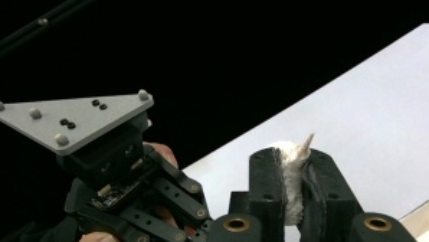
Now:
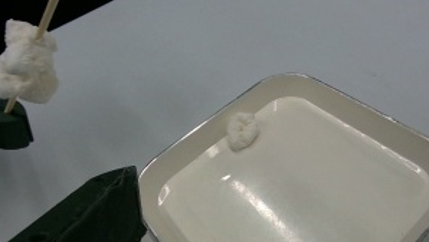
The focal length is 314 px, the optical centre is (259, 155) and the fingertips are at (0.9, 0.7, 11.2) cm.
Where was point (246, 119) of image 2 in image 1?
out of view
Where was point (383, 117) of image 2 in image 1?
out of view
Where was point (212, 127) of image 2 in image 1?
[418, 220]
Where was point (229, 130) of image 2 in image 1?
out of view
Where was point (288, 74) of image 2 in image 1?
out of view
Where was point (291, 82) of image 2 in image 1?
out of view
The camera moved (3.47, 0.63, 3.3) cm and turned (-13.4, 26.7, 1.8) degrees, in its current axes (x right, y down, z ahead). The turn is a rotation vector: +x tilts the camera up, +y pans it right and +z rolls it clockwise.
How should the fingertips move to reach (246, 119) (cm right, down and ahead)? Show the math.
Same point in image 1: out of view, so can't triangulate
Estimated depth ≈ 22.1 cm
Right of the camera = (x - centre x) × depth / focal length = (246 - 259) × 22.1 / 314 = -0.9 cm
Down from the camera = (y - centre y) × depth / focal length = (119 - 155) × 22.1 / 314 = -2.5 cm
From the fingertips = (right, down, depth) - fingertips = (-0.9, -2.5, 22.1) - (0.9, 0.7, 11.2) = (-1.8, -3.2, 10.9) cm
If I closed now, would that point be between the fingertips? no
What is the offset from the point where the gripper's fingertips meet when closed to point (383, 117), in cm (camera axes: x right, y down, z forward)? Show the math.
Same point in image 1: out of view, so can't triangulate
Estimated depth ≈ 19.2 cm
Right of the camera = (x - centre x) × depth / focal length = (383 - 259) × 19.2 / 314 = 7.6 cm
Down from the camera = (y - centre y) × depth / focal length = (117 - 155) × 19.2 / 314 = -2.3 cm
From the fingertips = (right, down, depth) - fingertips = (7.6, -2.3, 19.2) - (0.9, 0.7, 11.2) = (6.7, -3.0, 8.0) cm
If I closed now, would that point be between the fingertips? no
